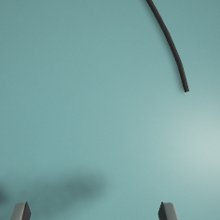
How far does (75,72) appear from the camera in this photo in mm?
128

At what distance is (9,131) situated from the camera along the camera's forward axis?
4.68 inches

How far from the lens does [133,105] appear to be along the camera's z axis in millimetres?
137

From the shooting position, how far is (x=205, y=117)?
0.492 ft

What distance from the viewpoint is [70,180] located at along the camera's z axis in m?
0.13

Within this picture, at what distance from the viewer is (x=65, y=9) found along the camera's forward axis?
126 mm

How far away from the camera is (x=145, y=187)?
13.9 cm

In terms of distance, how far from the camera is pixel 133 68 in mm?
136
